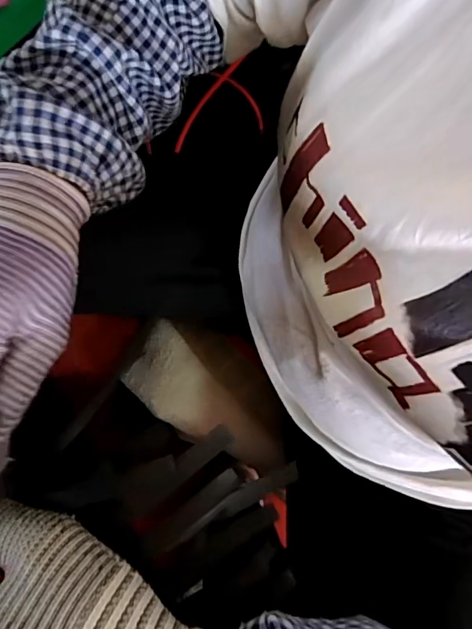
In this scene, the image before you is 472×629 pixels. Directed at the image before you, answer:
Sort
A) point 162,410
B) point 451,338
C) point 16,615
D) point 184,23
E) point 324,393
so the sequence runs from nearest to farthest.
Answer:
point 16,615
point 451,338
point 184,23
point 324,393
point 162,410

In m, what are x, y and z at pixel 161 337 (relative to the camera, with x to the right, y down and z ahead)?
(-0.099, 0.025, 0.580)

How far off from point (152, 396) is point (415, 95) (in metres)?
0.428

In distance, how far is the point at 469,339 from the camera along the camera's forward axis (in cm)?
21.0

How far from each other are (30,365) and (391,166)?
188 millimetres

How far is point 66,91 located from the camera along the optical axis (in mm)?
214

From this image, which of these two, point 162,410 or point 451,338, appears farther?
point 162,410

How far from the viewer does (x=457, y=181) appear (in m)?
0.202

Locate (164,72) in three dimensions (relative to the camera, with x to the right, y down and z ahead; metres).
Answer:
(-0.043, -0.141, 0.252)

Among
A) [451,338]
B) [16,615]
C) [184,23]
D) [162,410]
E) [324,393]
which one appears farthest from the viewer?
[162,410]

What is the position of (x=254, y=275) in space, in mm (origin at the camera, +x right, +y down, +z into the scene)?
(11, -35, 387)

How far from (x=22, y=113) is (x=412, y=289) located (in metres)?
0.201

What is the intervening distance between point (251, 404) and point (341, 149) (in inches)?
14.06

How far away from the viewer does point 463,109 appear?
0.195 m

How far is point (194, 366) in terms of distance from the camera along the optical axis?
1.828 ft

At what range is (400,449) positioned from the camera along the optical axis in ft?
1.204

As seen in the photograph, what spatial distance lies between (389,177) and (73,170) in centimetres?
15.1

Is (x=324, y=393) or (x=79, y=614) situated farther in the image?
(x=324, y=393)

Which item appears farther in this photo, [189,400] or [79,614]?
[189,400]

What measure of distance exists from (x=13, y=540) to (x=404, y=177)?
22.2 centimetres

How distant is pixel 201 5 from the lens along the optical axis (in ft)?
0.850

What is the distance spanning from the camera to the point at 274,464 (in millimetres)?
531

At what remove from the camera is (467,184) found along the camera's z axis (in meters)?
0.200
